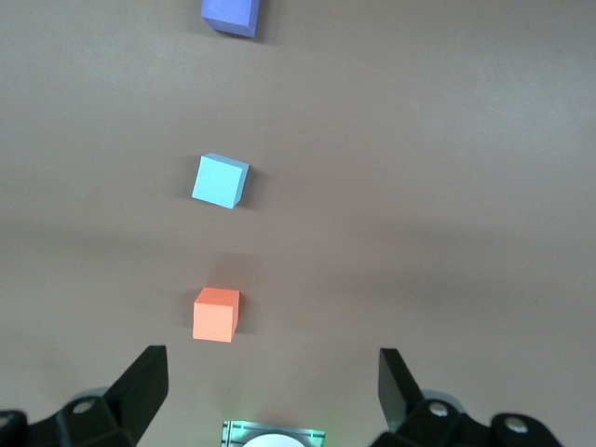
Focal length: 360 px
From where the camera stands, is the spot at pixel (403, 73) or the spot at pixel (286, 317) closer? the spot at pixel (403, 73)
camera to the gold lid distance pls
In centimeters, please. no gold lid in this image
Figure out whether the spot at pixel (369, 164) or the purple block is nearer the camera. the purple block
